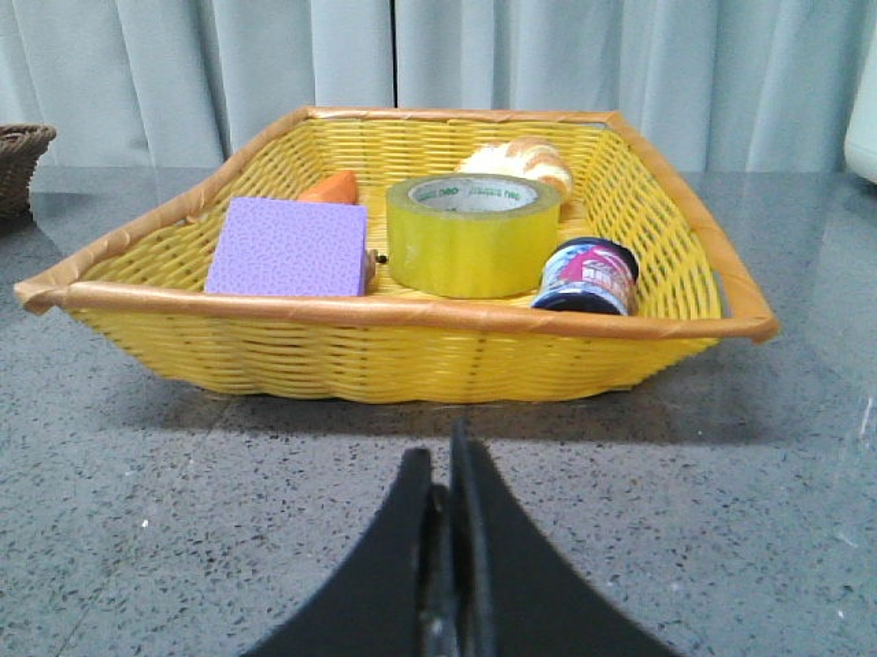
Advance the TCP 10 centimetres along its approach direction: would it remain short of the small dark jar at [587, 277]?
Yes.
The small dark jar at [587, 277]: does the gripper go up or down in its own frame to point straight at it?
Down.
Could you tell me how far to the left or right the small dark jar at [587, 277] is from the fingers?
Right: 6.4 centimetres.
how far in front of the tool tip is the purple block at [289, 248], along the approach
Roughly 17.6 centimetres.
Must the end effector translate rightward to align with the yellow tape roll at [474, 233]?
Yes.
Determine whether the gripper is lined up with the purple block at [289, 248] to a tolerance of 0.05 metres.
No.
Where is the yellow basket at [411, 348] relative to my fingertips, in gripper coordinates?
Left: 1.3 centimetres; down: 3.4 centimetres; forward: 14.3 centimetres.
